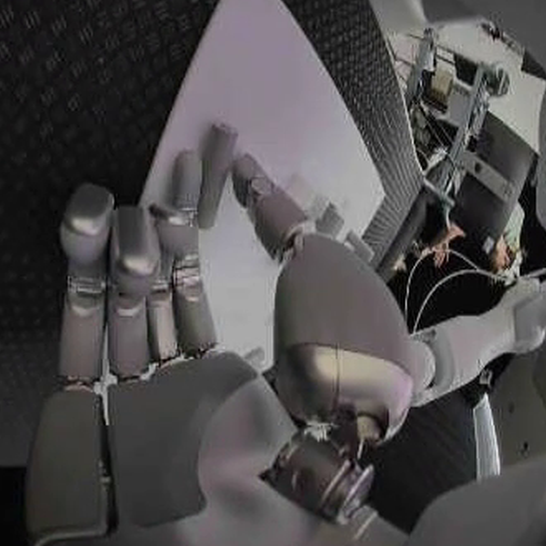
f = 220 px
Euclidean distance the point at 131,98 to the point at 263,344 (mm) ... 340
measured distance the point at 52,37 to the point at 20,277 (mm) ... 106
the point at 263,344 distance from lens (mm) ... 368
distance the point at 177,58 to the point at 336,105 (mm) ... 137
